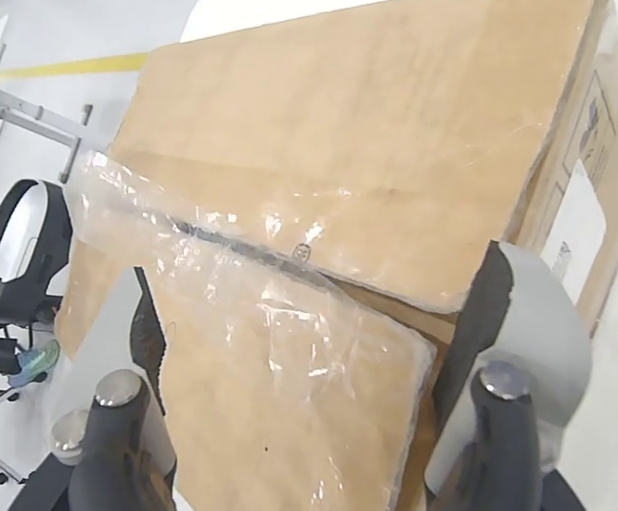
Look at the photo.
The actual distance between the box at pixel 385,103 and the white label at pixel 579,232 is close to 90 millimetres.
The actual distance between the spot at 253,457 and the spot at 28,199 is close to 2277 millimetres.
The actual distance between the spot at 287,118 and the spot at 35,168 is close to 3307 millimetres.
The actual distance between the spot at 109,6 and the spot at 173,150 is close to 3112 millimetres.
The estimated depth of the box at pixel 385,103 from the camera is 171 millimetres.
